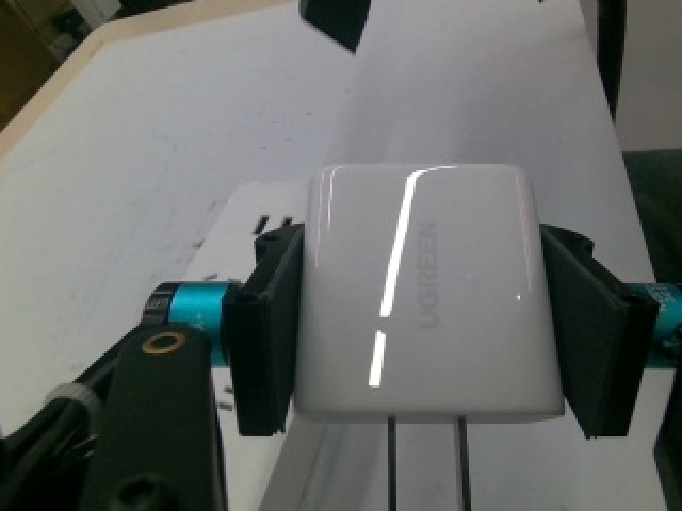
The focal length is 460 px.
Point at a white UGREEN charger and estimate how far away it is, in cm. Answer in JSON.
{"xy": [429, 343], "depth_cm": 7.6}
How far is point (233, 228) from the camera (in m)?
0.24
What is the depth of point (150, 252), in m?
0.29
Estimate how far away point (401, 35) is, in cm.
37.4
